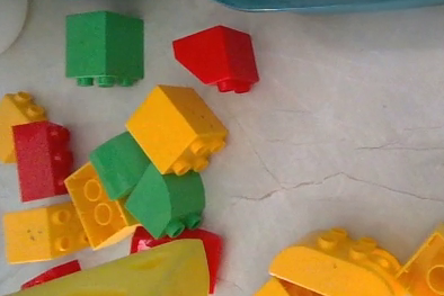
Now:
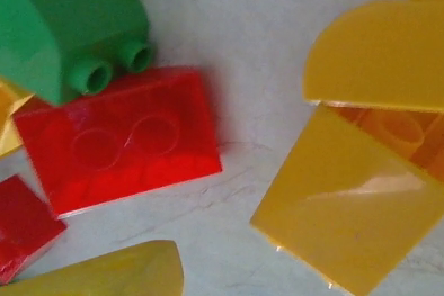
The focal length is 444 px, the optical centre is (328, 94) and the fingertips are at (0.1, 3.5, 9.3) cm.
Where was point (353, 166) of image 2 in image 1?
out of view
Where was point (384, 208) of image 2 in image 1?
out of view
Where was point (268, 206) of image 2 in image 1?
out of view
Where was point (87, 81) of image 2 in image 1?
[174, 232]
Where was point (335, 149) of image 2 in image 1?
out of view
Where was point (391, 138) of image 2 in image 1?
out of view
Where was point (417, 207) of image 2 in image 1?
out of view
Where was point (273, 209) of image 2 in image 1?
out of view
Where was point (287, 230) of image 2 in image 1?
out of view
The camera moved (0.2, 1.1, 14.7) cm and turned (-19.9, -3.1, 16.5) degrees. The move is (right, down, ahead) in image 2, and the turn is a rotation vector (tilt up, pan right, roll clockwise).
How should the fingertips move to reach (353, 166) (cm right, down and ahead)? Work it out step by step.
Match in image 1: out of view, so can't triangulate
Depth by eye ≈ 8.6 cm
Right of the camera = (x - centre x) · depth / focal length = (353 - 328) · 8.6 / 444 = 0.5 cm
Down from the camera = (y - centre y) · depth / focal length = (166 - 94) · 8.6 / 444 = 1.4 cm
From the fingertips = (right, down, depth) - fingertips = (0.5, 1.4, 8.6) - (0.1, 3.5, 9.3) = (0.4, -2.1, -0.7) cm
Is that point where the fingertips would close? no
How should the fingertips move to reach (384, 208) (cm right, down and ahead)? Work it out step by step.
Match in image 1: out of view, so can't triangulate
Depth by eye ≈ 8.7 cm
Right of the camera = (x - centre x) · depth / focal length = (384 - 328) · 8.7 / 444 = 1.1 cm
Down from the camera = (y - centre y) · depth / focal length = (208 - 94) · 8.7 / 444 = 2.2 cm
From the fingertips = (right, down, depth) - fingertips = (1.1, 2.2, 8.7) - (0.1, 3.5, 9.3) = (1.0, -1.3, -0.6) cm
Is that point where the fingertips would close? maybe
